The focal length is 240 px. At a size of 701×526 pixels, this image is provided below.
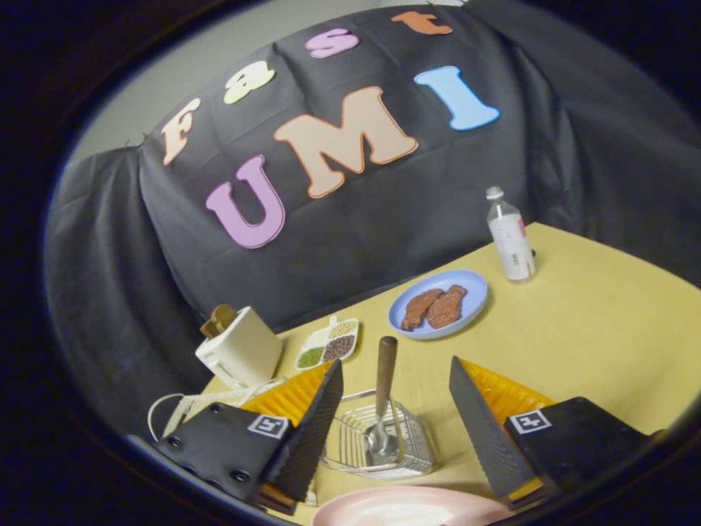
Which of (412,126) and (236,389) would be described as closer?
(236,389)

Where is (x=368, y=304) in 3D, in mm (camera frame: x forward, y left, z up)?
(599, -44, -120)

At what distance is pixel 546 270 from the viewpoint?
34.4 centimetres

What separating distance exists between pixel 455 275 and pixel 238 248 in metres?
0.70

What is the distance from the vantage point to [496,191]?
0.32 m

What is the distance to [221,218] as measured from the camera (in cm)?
75.9

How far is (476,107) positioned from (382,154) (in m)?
0.34

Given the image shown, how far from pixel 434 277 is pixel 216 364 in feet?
1.72

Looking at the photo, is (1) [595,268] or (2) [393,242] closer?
(1) [595,268]

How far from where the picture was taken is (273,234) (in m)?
0.75

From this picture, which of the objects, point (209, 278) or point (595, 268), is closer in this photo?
point (595, 268)

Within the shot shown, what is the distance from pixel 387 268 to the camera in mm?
728

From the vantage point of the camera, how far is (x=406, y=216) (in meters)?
0.66

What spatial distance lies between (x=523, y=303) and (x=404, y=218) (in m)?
0.44

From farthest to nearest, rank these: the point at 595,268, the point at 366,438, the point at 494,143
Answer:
the point at 494,143
the point at 595,268
the point at 366,438

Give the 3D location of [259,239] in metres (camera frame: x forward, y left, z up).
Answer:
(0.766, 0.310, 0.092)

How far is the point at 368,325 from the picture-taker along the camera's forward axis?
49.7 centimetres

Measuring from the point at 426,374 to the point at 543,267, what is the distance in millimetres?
337

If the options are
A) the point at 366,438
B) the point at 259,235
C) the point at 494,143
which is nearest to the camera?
the point at 366,438

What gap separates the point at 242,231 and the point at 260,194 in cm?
15.5

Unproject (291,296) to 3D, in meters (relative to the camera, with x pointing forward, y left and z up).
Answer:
(0.816, 0.209, -0.129)

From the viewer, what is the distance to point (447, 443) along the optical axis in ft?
0.53

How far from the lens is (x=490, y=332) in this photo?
11.45 inches
